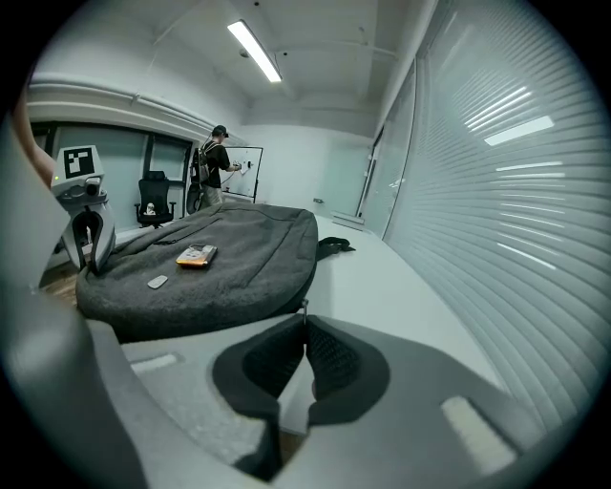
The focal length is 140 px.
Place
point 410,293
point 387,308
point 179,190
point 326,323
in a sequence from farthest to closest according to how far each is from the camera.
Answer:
point 179,190, point 410,293, point 387,308, point 326,323

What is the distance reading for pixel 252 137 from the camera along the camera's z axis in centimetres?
293.2

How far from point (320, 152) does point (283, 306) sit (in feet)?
10.786

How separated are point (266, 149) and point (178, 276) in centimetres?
367.3

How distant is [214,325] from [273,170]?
348.2 cm

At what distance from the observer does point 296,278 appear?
0.140m

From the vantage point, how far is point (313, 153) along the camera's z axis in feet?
9.050

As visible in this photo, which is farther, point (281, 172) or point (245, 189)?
point (281, 172)

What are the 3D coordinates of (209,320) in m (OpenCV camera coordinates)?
(-0.076, 0.060, 0.092)

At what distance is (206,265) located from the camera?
0.547ft

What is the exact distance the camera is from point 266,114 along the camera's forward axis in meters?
2.718

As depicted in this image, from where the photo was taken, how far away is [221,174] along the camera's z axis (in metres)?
2.576

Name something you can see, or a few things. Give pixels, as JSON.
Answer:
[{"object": "person", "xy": [218, 162]}]

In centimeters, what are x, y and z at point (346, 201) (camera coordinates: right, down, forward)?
(80.3, -88.8, 286.9)

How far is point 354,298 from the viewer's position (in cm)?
22.8

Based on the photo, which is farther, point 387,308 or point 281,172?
point 281,172

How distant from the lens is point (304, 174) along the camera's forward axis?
291.3cm

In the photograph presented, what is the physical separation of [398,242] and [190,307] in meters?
0.801
